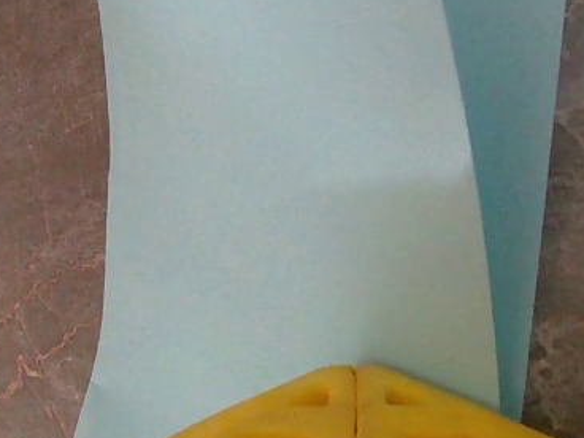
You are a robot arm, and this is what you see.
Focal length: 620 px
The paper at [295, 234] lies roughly 2.9 centimetres from the fingertips.
